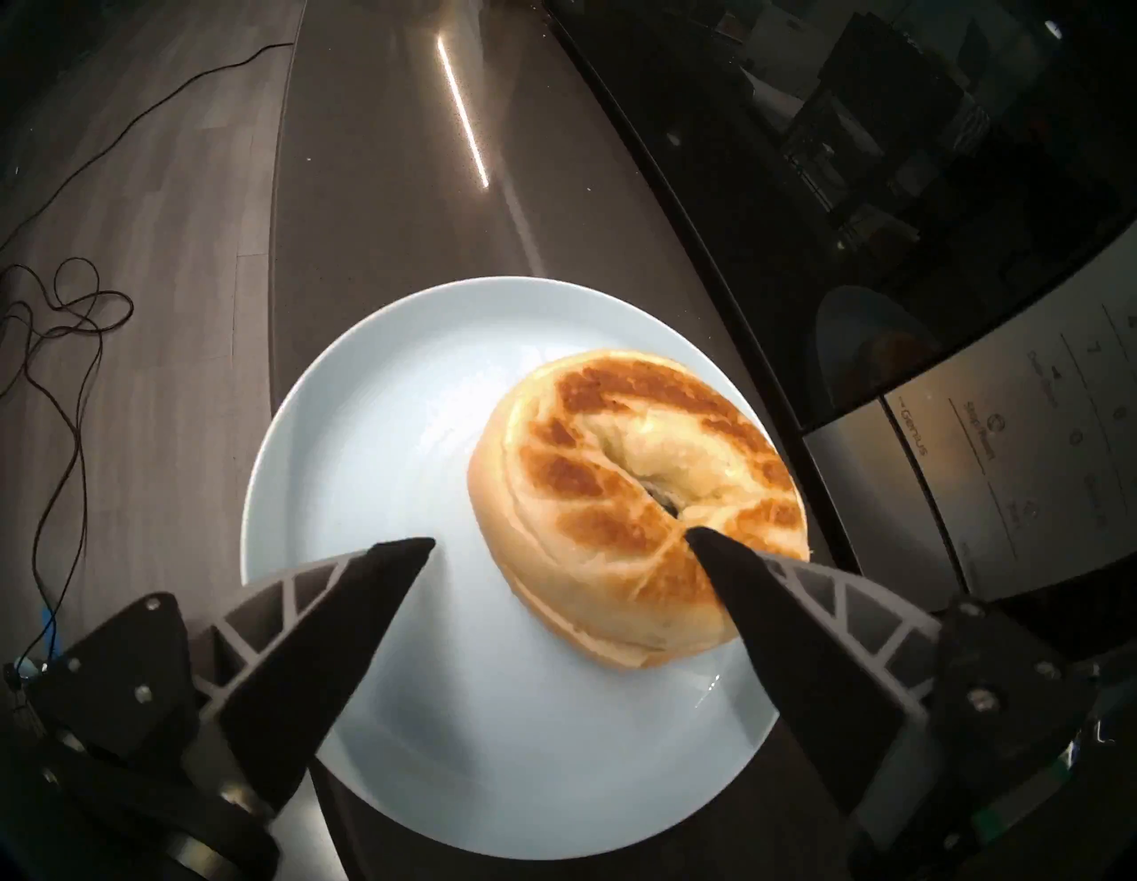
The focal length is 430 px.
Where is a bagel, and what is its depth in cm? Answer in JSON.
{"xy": [639, 504], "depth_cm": 11.6}
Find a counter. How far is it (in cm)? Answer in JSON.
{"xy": [463, 116], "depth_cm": 23.0}
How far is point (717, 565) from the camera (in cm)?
10.6
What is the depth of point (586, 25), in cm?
27.6
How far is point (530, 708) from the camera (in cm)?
11.8
